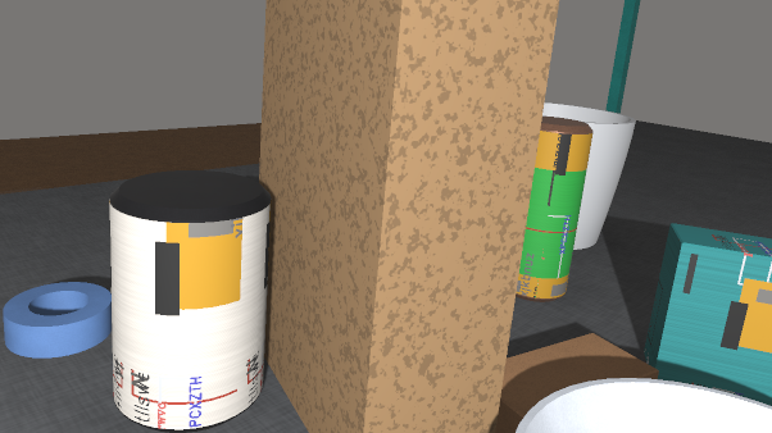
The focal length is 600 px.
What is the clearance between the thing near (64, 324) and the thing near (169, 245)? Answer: Approx. 1.5 inches.
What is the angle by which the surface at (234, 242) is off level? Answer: Approx. 90 deg.
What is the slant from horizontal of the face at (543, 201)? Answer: Approx. 90 deg.
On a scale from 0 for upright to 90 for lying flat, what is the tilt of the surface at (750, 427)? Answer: Approx. 36 deg.
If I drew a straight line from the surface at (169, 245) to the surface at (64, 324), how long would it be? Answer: Approx. 4.9 inches.
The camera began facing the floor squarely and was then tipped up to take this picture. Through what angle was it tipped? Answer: Approx. 72 deg.
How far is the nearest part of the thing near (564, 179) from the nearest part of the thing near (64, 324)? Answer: Approx. 10.9 inches.
